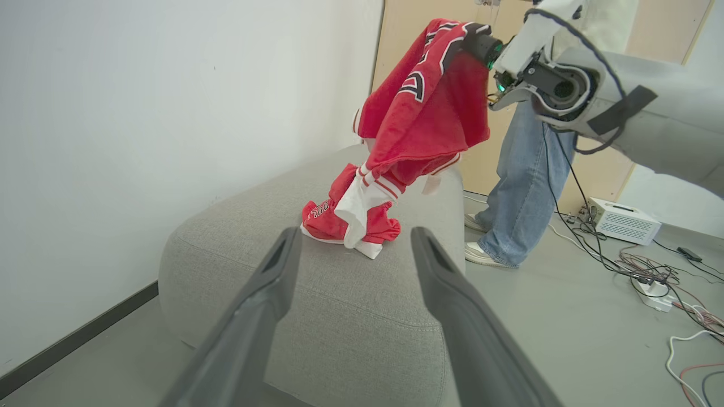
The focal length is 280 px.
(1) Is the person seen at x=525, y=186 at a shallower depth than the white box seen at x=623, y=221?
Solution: Yes.
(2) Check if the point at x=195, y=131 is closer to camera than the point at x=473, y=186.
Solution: Yes.
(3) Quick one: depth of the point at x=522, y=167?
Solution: Roughly 103.5 centimetres from the viewpoint.
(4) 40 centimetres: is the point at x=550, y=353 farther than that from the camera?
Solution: Yes.
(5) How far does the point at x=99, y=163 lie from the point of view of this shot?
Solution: I'd estimate 59.1 centimetres.
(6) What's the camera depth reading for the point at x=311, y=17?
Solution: About 112.1 centimetres.
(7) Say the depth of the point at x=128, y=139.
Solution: 63.1 centimetres, roughly.
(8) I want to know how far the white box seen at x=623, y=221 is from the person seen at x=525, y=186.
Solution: Around 133.1 centimetres.
